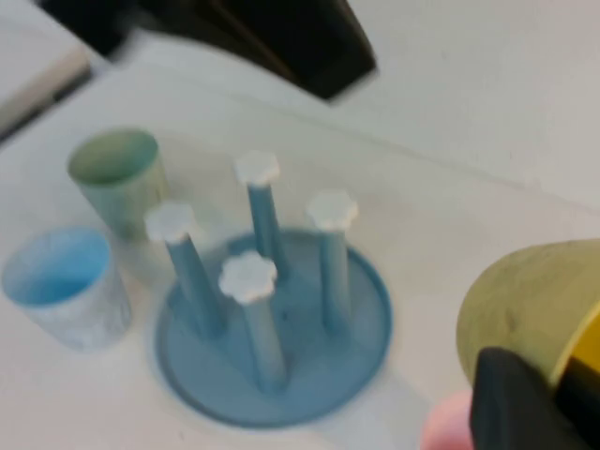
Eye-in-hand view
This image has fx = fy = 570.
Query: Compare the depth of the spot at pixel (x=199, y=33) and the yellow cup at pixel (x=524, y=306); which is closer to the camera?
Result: The yellow cup at pixel (x=524, y=306)
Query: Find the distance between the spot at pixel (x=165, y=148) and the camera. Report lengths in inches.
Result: 24.6 inches
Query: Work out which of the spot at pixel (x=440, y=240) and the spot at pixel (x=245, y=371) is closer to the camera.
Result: The spot at pixel (x=245, y=371)
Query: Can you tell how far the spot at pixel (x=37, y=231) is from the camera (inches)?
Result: 21.7 inches
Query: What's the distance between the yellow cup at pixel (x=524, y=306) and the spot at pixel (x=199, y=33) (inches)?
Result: 4.4 inches
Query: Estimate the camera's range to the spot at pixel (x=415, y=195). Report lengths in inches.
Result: 21.7 inches
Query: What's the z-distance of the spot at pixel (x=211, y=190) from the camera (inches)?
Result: 22.6 inches
